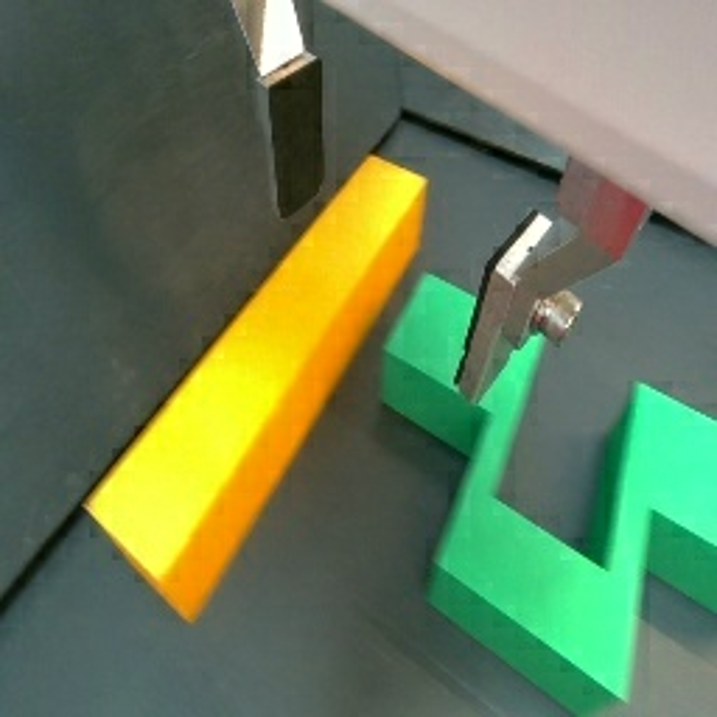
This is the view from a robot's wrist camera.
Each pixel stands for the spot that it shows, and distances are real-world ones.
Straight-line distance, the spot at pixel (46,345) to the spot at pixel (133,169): 7.3 cm.
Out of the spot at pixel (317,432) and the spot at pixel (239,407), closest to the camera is the spot at pixel (239,407).
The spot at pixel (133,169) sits 20.7 cm from the camera.
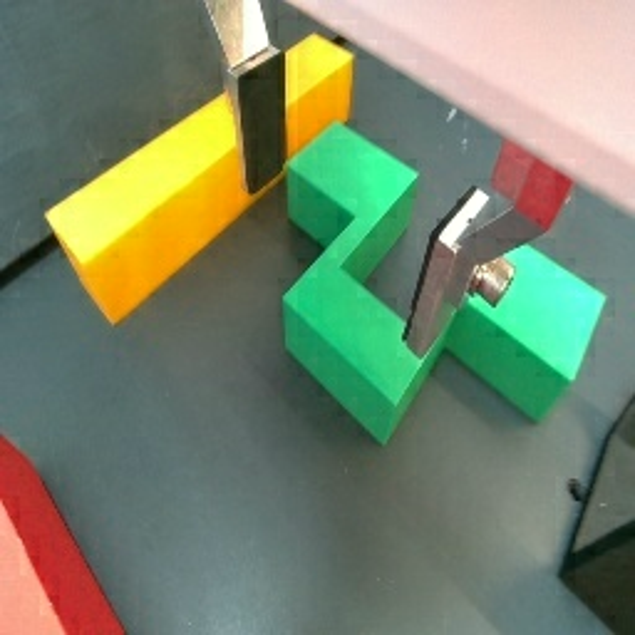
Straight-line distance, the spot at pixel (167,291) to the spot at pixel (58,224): 5.6 cm.
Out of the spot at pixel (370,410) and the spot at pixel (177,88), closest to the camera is the spot at pixel (370,410).
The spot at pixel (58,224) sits 18.5 cm from the camera.
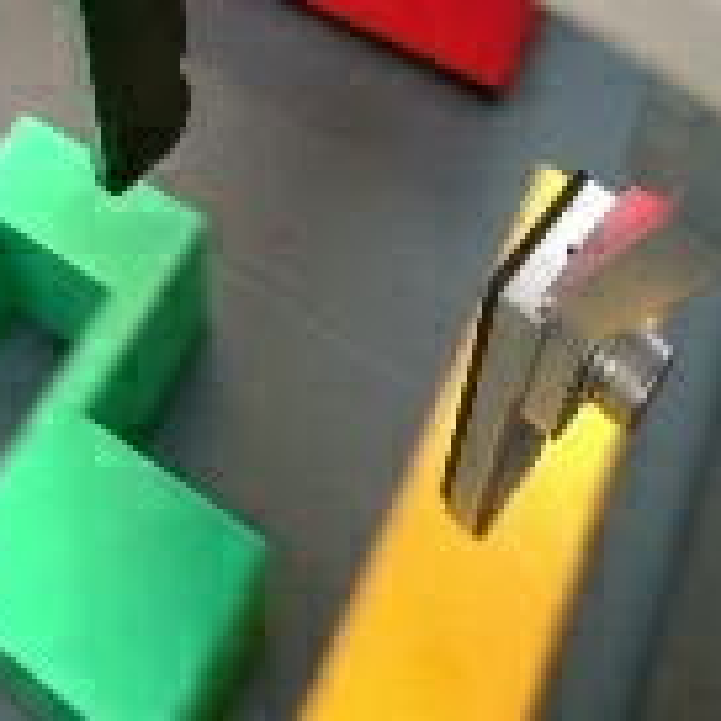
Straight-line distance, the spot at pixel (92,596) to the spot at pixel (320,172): 14.2 cm.
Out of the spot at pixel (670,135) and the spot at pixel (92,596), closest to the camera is the spot at pixel (670,135).
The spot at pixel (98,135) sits 17.3 cm from the camera.
